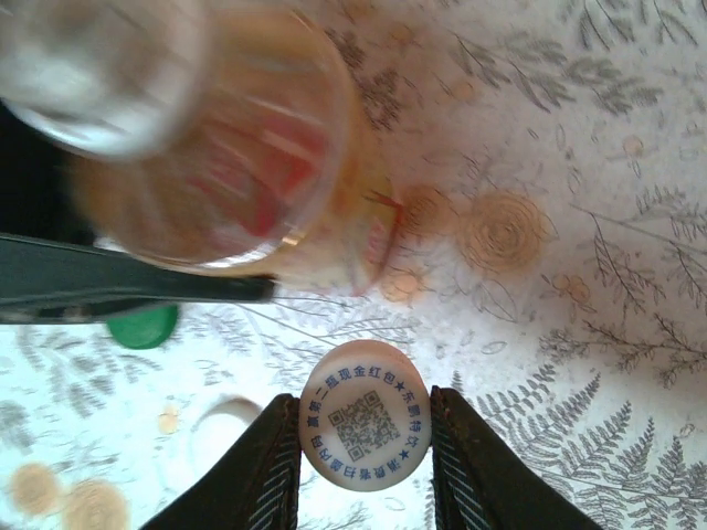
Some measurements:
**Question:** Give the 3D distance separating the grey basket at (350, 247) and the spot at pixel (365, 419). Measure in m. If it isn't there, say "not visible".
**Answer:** not visible

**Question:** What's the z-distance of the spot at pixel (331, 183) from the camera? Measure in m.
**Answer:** 0.088 meters

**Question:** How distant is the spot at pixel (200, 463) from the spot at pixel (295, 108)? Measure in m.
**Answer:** 0.206 meters

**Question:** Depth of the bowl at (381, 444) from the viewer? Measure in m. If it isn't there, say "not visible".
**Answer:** not visible

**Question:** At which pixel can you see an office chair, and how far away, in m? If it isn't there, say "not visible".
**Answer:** not visible

